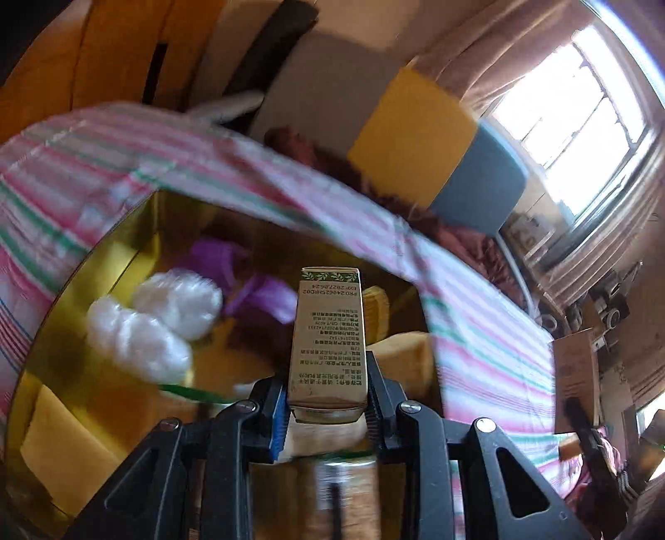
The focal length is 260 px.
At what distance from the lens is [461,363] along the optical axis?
289 mm

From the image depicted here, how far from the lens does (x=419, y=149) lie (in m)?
0.79

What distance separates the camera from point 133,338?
0.12 m

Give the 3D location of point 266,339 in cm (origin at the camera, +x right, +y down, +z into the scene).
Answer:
(-4.8, 4.0, 19.6)

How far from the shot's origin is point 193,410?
11.4cm

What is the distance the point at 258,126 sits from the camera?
0.78 m

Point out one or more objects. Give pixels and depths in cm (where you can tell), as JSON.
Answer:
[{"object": "open box", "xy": [104, 249]}, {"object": "beige carton", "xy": [576, 374]}, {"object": "slim green-topped carton", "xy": [328, 332], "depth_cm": 10.8}]

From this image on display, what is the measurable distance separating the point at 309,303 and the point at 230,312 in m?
0.08

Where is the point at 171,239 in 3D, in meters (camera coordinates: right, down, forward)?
(-0.152, -0.049, 0.212)

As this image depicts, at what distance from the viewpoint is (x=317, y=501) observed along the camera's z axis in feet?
0.36

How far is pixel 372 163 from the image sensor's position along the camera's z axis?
33.14 inches

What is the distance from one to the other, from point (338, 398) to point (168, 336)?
0.11 metres

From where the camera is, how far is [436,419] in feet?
0.23

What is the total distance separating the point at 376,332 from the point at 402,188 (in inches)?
33.96

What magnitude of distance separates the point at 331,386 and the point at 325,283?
0.05 meters

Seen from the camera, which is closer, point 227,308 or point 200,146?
point 227,308

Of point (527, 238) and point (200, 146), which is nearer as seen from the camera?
point (200, 146)

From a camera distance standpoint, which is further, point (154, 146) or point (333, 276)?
point (154, 146)
